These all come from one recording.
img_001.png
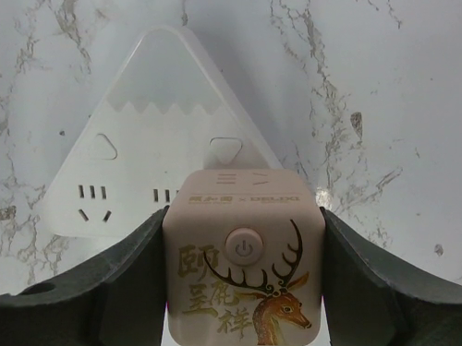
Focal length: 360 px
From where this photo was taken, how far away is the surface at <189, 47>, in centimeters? It's about 17.2 cm away.
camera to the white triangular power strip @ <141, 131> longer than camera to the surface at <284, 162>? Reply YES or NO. NO
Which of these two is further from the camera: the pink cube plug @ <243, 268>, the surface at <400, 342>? I'd go with the pink cube plug @ <243, 268>.
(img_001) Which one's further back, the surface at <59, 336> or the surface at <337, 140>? That's the surface at <337, 140>.
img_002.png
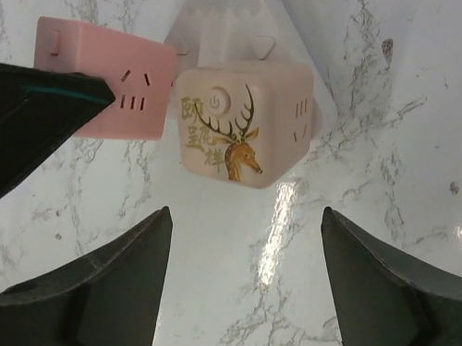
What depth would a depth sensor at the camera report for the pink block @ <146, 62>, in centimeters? The pink block @ <146, 62> sits about 20.7 cm away.
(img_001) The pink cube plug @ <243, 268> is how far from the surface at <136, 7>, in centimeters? I'd say 17.7 cm.
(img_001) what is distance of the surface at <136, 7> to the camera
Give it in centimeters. I'd say 22.1 cm.
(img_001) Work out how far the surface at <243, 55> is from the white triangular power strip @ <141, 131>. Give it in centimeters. roughly 7.8 cm
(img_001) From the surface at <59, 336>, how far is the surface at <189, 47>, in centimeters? That's roughly 14.3 cm.
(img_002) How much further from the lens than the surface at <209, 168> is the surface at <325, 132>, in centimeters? Roughly 4.6 cm farther from the camera.
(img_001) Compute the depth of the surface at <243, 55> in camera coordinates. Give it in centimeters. Roughly 21.7 cm from the viewpoint.
